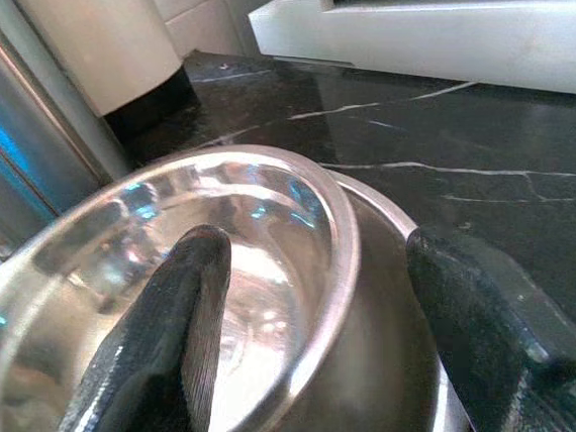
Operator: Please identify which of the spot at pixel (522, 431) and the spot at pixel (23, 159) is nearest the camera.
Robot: the spot at pixel (522, 431)
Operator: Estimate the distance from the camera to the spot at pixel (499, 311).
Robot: 2.5 inches
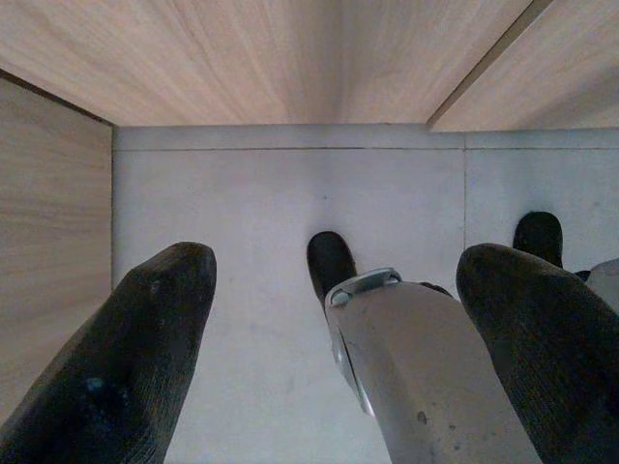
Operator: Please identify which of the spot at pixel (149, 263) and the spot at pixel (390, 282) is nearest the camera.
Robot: the spot at pixel (149, 263)
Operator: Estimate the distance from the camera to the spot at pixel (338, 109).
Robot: 20.6 inches
